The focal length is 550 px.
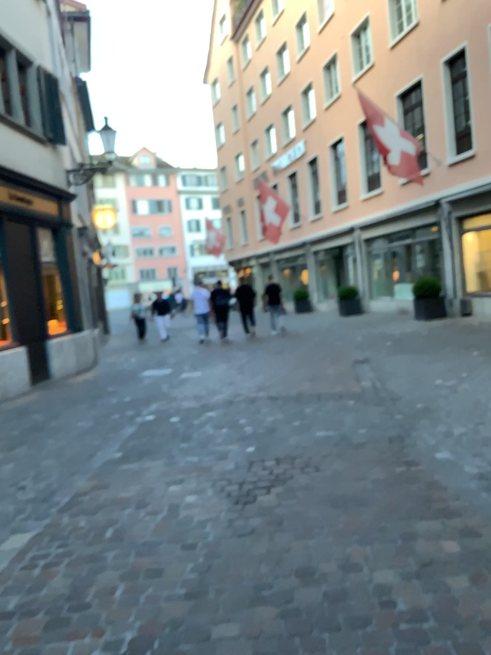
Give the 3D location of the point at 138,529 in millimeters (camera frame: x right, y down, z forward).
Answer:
(-596, 1174, 3092)

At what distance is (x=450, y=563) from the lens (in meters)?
2.44

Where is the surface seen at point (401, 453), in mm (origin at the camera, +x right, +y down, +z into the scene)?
(1137, 959, 3988)

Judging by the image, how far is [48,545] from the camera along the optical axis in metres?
3.04

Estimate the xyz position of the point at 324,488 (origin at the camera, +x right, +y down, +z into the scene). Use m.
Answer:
(0.50, 1.05, 3.44)

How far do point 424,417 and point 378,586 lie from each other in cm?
263

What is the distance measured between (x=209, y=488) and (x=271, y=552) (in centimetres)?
102

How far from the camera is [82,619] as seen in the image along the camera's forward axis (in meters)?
2.26

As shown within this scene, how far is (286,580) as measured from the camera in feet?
7.83

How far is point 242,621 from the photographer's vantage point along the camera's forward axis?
213 cm

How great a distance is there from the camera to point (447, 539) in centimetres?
266

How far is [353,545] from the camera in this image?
8.73 feet

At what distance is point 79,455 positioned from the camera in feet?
15.5

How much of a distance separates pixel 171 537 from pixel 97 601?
0.61 m

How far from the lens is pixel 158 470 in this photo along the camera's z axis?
409 centimetres
